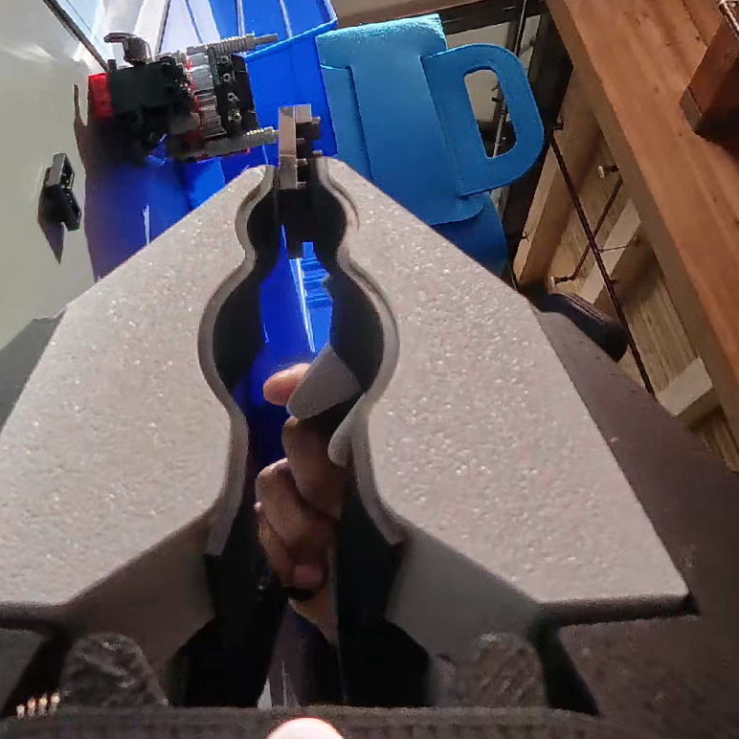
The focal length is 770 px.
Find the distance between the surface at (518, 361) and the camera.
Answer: approximately 3.6 inches
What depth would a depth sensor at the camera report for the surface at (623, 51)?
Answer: approximately 183.3 inches
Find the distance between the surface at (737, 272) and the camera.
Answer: approximately 165.7 inches
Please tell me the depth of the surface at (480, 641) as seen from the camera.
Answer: approximately 2.7 inches
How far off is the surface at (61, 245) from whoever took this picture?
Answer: approximately 8.0 inches
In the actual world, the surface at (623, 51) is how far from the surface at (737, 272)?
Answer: approximately 61.0 inches
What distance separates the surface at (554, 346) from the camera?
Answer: approximately 3.7 inches
